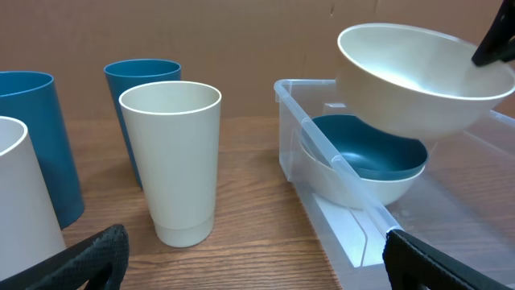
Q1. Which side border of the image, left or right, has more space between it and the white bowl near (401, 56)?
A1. left

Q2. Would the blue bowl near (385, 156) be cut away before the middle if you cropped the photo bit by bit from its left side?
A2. no

